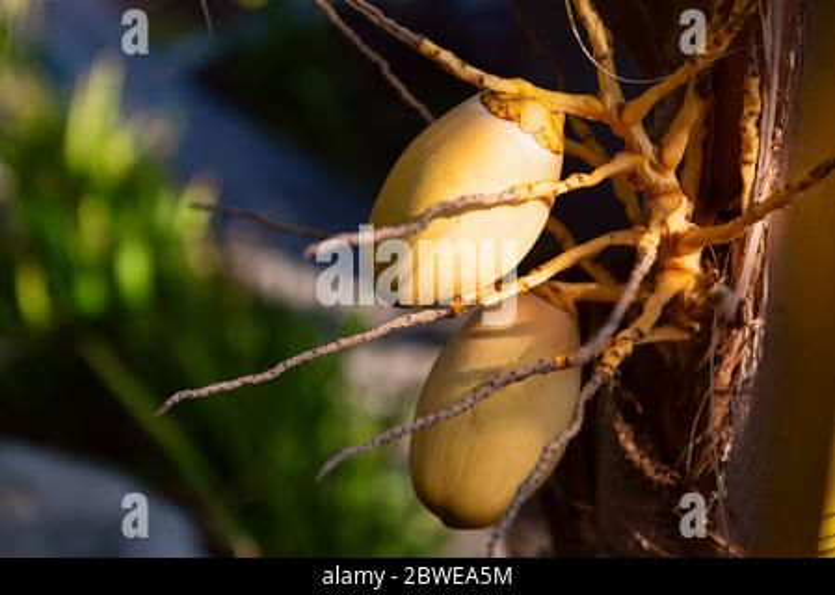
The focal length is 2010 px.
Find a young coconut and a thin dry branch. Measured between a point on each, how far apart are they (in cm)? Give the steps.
Young coconut: pixel (497, 424), depth ≈ 167.3 cm
Thin dry branch: pixel (484, 201), depth ≈ 157.3 cm
Difference in the image plane ≈ 18.2 cm
Depth difference = 167.3 − 157.3 = 10.0 cm
Total distance = √(difference in the image plane² + depth difference²) = √(18.2² + 10.0²) = 20.8 cm
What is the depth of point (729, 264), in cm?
166.4
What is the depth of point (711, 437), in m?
1.747
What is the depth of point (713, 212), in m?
1.675
